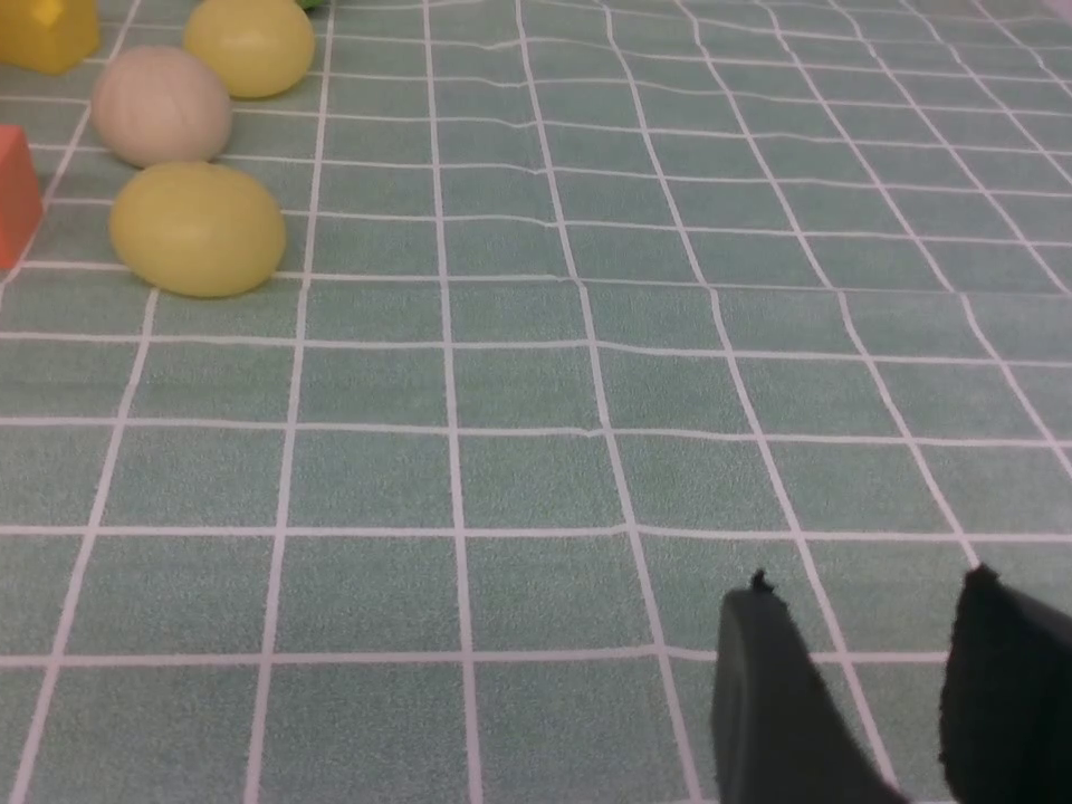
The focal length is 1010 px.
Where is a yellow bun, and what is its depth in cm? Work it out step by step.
Location: (198, 221)
Endpoints: (109, 230), (286, 230)
Apparent span = 286 − 109 = 177 px
Physical span ≈ 5.7 cm
Depth = focal length × physical span ÷ apparent span = 1010 × 5.7 ÷ 177 = 32.5 cm
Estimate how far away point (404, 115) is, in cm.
44.7
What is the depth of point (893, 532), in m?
0.288
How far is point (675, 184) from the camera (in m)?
0.419
